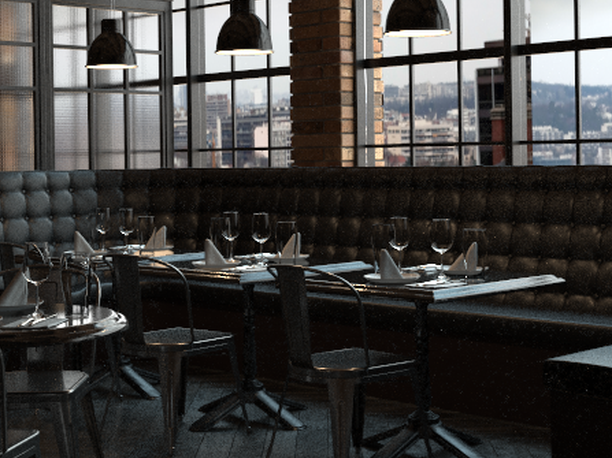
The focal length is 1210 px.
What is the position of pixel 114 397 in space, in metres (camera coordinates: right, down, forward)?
(-1.02, 0.89, 6.56)

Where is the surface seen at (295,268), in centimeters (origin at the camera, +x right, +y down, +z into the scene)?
(-4, 15, 463)

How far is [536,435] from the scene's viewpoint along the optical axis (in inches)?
217

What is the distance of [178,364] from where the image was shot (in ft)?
17.6

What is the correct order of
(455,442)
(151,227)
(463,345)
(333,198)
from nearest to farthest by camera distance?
(455,442)
(463,345)
(151,227)
(333,198)

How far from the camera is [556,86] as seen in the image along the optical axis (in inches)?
268

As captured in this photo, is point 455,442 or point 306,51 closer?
point 455,442

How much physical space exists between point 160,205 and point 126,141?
2.89ft

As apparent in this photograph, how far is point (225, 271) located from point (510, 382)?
1462mm

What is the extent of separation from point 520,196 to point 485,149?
92cm

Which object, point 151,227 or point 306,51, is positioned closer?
point 151,227

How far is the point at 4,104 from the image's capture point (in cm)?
814

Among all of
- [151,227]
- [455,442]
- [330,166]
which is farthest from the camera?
[330,166]

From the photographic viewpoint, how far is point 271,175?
304 inches

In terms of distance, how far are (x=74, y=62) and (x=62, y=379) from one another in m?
4.39

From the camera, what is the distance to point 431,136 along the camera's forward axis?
24.6 feet

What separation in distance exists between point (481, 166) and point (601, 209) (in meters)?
0.82

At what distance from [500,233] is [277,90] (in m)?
2.62

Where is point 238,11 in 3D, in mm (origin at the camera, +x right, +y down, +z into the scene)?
(-322, -1045, 5784)

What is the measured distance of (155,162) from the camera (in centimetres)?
903

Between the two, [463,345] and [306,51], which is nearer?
[463,345]

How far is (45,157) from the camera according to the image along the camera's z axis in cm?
835

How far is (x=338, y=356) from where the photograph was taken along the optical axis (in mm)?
4952
